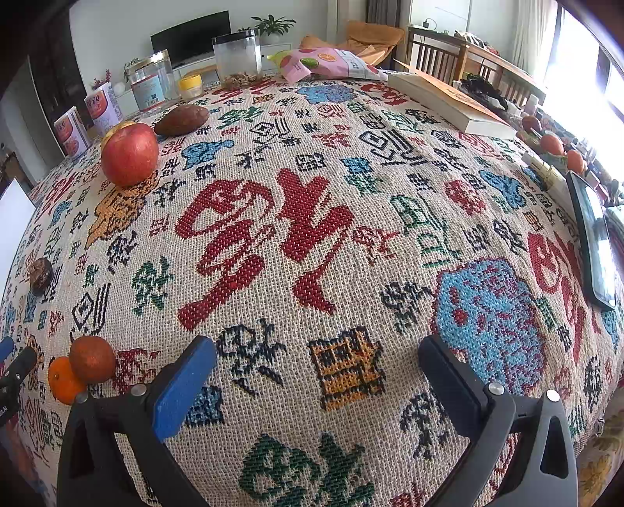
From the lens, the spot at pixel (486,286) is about 12 cm away.
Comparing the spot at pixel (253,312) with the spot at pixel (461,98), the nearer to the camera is the spot at pixel (253,312).
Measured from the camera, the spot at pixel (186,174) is 18 cm away.
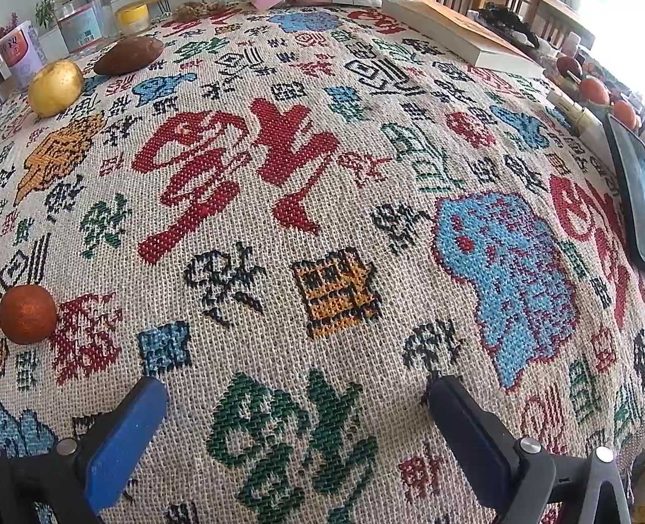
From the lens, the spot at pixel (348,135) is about 17 cm away.
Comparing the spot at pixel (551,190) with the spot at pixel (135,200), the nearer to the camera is the spot at pixel (135,200).
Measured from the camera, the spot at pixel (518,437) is 10 cm away.
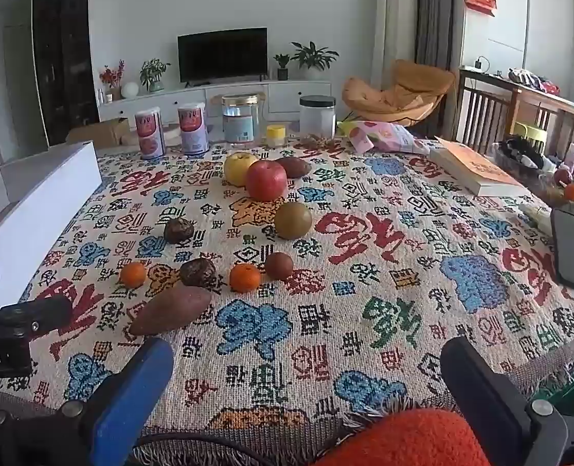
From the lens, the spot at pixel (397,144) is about 68 cm away.
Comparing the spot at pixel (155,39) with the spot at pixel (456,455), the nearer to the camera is the spot at pixel (456,455).
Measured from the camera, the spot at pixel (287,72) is 276 cm away.
